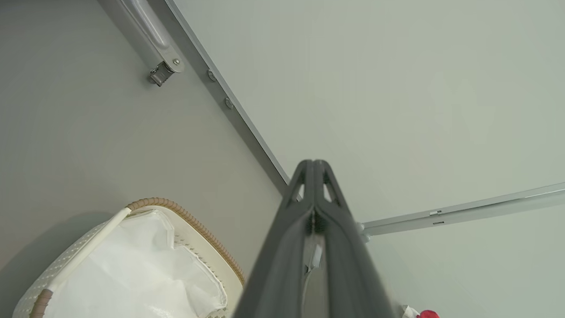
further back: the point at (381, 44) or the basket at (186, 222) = point at (381, 44)
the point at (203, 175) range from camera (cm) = 69.3
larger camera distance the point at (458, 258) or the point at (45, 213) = point at (458, 258)
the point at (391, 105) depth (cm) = 65.5
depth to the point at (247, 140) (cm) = 88.6
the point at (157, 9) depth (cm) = 69.1
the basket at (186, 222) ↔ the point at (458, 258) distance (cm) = 97.9
